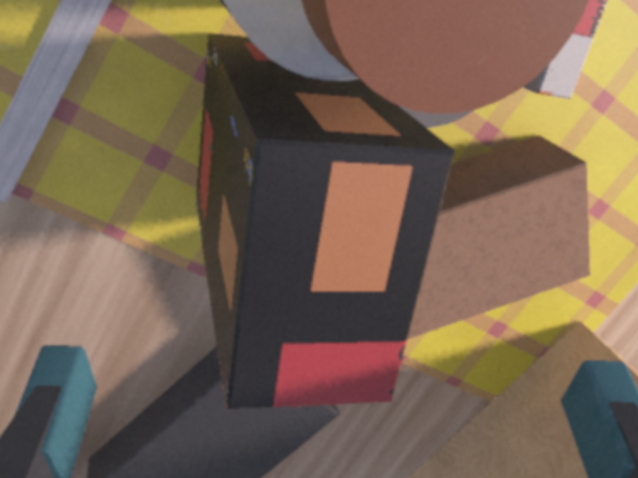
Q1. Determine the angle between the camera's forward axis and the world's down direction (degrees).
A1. 32°.

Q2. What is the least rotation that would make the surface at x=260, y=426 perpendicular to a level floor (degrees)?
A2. 90°.

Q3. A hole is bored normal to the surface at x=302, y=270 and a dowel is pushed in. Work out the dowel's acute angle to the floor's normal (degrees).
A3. 0°.

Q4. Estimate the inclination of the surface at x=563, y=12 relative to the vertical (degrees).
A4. 90°.

